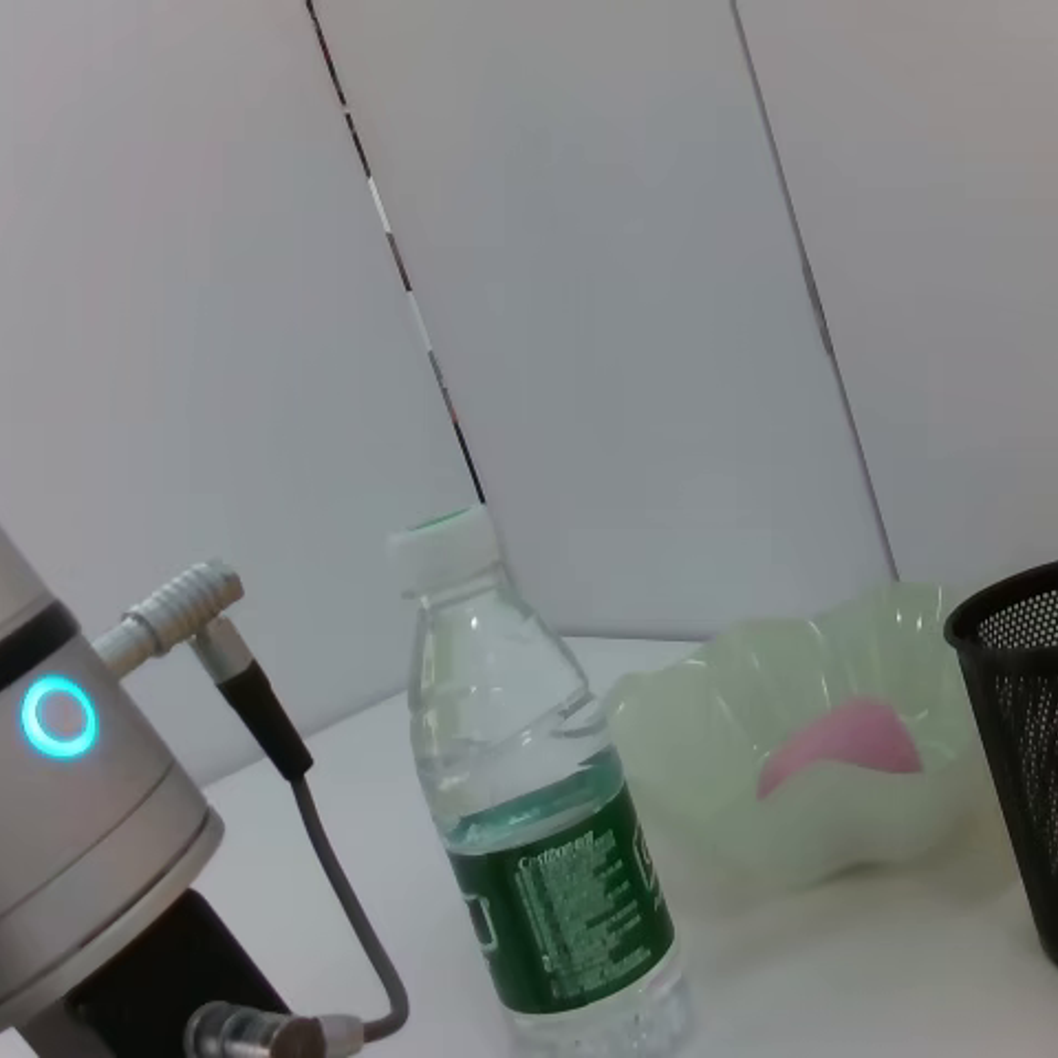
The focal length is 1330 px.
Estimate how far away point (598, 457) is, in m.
0.87
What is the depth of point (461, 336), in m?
0.95
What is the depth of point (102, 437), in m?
0.87
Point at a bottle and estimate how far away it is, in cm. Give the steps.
Position in the image: (516, 754)
Edge pixels: (437, 826), (619, 765)
Span in pixels = √((619 - 437)² + (826 - 765)²) = 192 px
Physical span ≈ 5.7 cm
Depth = focal length · physical span / span in pixels = 1330 · 5.7 / 192 = 39.5 cm
